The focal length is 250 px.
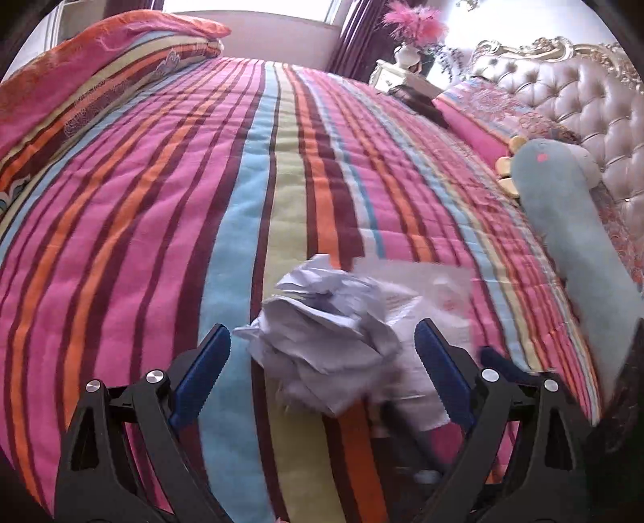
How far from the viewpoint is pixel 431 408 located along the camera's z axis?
12.8cm

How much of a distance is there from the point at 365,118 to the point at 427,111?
1.641 ft

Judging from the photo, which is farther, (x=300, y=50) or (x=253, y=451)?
(x=300, y=50)

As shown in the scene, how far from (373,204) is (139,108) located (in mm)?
408

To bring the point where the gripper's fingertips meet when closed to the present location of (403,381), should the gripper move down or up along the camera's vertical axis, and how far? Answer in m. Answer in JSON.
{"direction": "down", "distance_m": 0.038}

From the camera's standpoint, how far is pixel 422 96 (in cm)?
78.7

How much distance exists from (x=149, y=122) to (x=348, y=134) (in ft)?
1.04

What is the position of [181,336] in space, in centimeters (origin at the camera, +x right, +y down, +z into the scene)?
(-8.0, 4.3, 12.0)

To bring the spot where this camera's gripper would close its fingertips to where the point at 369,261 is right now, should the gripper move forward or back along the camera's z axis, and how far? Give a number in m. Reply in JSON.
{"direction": "forward", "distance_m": 0.069}

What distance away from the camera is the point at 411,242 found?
0.770 feet

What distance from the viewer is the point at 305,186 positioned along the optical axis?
0.777 feet

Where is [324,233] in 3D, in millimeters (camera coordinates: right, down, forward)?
(2, -24, 205)

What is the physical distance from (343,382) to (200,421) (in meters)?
0.08

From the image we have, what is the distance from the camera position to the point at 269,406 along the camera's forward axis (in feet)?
0.37

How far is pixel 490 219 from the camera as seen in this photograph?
1.192 feet

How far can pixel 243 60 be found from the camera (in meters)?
0.68

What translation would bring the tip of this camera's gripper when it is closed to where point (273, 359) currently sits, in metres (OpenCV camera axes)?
(-0.023, 0.012, -0.022)

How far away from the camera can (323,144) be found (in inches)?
12.40

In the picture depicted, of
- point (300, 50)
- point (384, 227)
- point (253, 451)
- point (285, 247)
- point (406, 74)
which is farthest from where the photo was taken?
point (300, 50)

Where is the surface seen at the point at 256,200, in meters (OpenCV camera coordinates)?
(-0.056, -0.052, 0.204)

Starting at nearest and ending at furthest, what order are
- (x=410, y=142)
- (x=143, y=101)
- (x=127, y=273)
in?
(x=127, y=273), (x=143, y=101), (x=410, y=142)

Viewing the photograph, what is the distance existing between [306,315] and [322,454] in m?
0.08

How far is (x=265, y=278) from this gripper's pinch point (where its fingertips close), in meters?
0.05

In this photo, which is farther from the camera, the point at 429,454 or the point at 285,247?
the point at 285,247

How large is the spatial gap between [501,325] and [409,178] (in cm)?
23.7

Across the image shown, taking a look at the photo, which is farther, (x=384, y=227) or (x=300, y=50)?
(x=300, y=50)

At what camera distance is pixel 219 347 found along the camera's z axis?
9.9 centimetres
